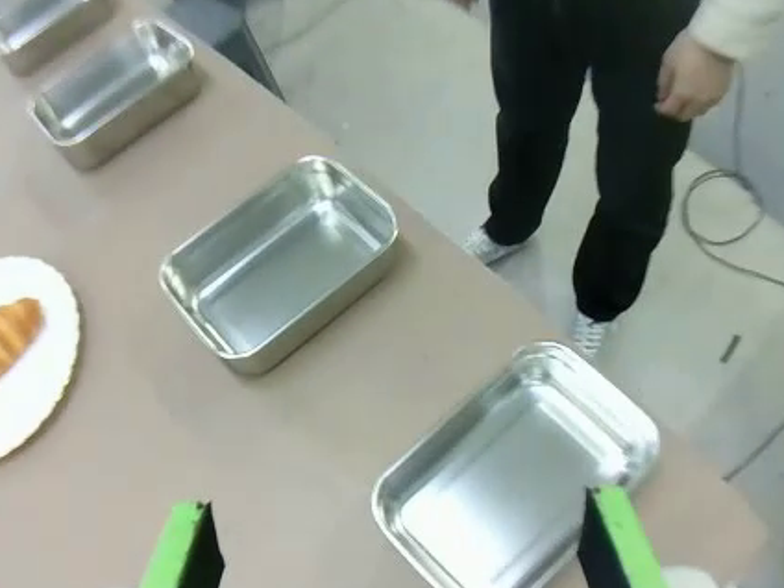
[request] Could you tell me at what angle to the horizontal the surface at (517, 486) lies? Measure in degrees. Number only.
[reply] 1
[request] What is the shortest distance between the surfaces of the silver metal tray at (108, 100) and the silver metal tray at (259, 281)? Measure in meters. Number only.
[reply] 0.19
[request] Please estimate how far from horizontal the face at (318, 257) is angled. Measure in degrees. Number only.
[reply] 1
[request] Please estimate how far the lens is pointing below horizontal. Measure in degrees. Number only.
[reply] 60
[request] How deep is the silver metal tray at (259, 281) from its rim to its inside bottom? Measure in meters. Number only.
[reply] 0.05
